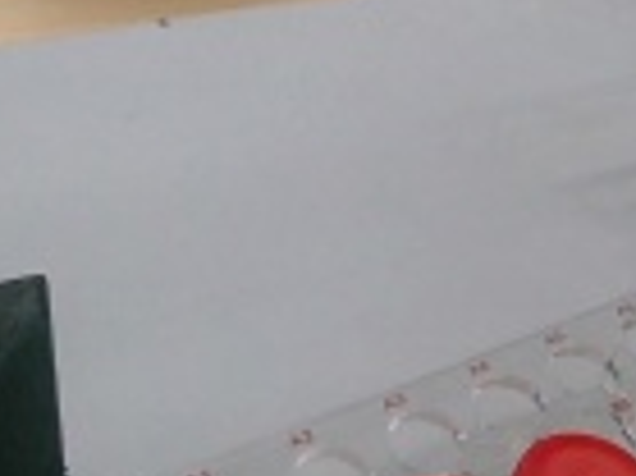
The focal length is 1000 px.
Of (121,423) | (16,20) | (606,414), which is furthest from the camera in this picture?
(16,20)

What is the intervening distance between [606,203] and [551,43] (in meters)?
0.13

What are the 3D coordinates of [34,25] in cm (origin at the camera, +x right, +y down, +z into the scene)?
(-13.9, -10.4, 50.0)

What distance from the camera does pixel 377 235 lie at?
0.38 metres

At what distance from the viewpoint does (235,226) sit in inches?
14.53

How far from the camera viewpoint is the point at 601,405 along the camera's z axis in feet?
0.74

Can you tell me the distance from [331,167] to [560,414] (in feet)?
0.67

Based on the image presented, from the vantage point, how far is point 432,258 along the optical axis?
1.213 feet

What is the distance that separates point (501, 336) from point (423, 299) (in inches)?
1.20

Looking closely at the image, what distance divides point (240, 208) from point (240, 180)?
0.02m

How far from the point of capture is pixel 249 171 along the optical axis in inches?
15.56

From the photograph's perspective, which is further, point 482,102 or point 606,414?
point 482,102

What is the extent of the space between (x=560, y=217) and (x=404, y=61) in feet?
0.40

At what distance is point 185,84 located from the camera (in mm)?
437

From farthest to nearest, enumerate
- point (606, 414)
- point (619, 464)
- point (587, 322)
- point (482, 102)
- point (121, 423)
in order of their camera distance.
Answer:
point (482, 102) > point (121, 423) > point (587, 322) > point (606, 414) > point (619, 464)

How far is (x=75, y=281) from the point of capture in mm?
334

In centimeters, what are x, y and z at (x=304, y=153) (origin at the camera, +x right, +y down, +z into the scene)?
(-0.6, -3.4, 41.1)

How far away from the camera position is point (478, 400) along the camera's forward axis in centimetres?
22.4

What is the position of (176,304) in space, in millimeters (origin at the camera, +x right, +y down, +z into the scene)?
(-47, 23, 332)

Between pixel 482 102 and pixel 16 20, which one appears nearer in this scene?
pixel 482 102

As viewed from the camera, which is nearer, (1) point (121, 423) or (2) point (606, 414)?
(2) point (606, 414)

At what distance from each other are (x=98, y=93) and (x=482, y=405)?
10.11 inches

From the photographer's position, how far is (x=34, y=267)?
1.105ft
